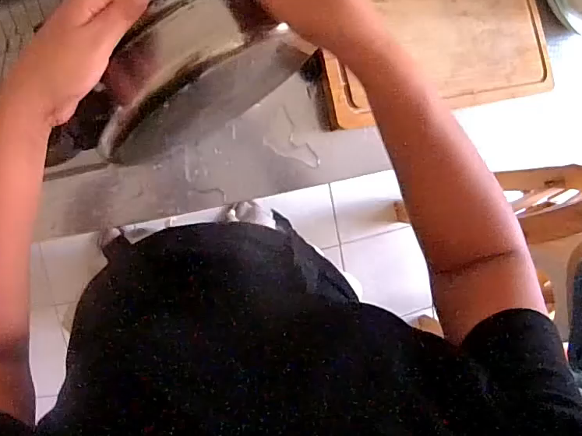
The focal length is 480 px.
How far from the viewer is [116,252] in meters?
0.479

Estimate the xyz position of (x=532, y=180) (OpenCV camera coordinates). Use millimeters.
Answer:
(785, -106, 1398)

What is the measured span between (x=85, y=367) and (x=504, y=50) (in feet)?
2.268

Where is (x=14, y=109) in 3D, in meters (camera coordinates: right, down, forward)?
(-0.173, -0.066, 0.257)

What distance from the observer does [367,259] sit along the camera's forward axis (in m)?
1.540

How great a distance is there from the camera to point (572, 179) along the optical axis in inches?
49.22

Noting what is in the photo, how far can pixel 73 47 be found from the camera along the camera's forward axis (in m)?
0.260

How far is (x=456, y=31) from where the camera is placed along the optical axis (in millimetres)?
606

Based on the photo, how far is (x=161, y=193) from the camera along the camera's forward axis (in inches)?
22.42

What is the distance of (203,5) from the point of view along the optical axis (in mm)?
311

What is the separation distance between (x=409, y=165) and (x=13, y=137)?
279 mm

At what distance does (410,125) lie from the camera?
326mm

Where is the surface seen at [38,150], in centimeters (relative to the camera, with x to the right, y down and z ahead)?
(-16.9, -4.4, 28.6)

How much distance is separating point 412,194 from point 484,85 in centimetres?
36.0

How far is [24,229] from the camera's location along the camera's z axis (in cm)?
30.0
